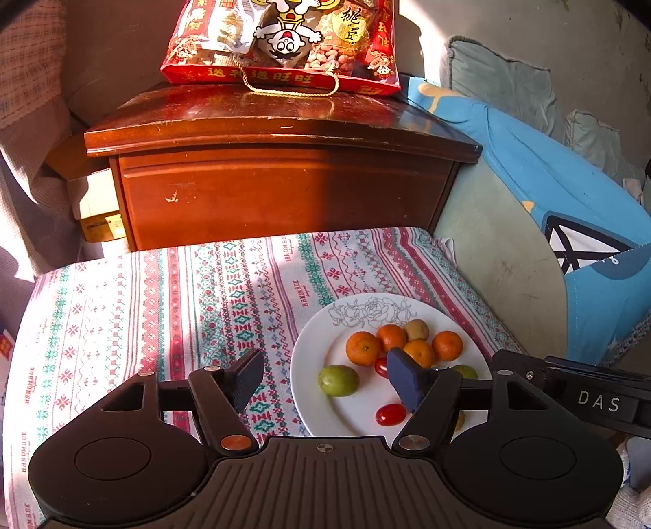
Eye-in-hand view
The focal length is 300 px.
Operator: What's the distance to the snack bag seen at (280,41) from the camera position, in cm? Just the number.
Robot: 35
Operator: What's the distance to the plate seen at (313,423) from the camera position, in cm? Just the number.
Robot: 22
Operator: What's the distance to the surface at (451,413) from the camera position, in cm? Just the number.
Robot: 7
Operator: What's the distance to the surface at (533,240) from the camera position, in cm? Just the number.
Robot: 30
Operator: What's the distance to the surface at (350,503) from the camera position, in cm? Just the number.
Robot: 4
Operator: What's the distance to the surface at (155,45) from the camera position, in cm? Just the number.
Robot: 43
